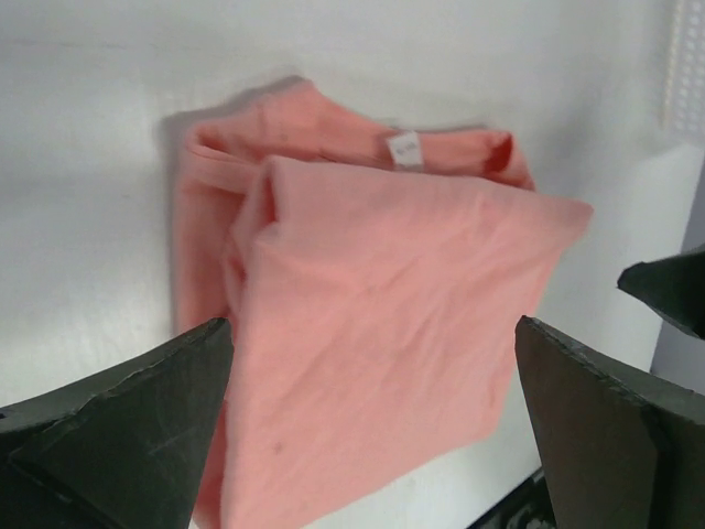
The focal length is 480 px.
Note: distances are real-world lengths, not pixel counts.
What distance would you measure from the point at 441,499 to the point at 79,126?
1.354 ft

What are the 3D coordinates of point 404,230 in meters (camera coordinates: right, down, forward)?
(0.027, -0.017, 0.251)

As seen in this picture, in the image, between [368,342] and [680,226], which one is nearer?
[368,342]

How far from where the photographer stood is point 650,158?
49.3cm

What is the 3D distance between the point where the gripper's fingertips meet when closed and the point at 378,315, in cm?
11.7

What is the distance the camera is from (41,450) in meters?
0.066

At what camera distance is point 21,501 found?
0.063 m

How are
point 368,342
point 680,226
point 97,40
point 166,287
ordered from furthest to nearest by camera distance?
point 680,226 → point 368,342 → point 166,287 → point 97,40

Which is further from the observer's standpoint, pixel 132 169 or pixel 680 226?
pixel 680 226

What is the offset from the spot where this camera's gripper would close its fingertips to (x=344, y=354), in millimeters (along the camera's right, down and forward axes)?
(-10, 28, 107)

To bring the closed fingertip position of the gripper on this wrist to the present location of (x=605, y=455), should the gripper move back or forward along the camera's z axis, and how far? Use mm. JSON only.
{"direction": "back", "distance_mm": 62}

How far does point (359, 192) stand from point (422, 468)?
278 millimetres

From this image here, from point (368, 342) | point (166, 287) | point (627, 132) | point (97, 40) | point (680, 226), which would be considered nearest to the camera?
point (97, 40)

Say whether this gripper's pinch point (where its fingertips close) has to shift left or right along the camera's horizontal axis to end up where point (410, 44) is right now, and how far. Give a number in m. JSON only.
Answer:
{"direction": "right", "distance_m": 0.027}

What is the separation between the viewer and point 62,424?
2.81 inches

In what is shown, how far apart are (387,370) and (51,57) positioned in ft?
0.699

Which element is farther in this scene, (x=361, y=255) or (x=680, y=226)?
(x=680, y=226)

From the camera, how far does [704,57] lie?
16.63 inches

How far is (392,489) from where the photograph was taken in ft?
1.263

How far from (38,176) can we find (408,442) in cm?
25.1

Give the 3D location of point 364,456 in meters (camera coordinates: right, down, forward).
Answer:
(0.006, 0.117, 0.288)

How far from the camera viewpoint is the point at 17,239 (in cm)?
18.8

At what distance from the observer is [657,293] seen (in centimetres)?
32.5

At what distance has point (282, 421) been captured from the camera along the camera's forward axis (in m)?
0.245

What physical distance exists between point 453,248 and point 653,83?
13.07 inches

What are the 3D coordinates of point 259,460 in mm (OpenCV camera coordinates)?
(-47, 98, 240)

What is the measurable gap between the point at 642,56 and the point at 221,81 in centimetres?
39.7
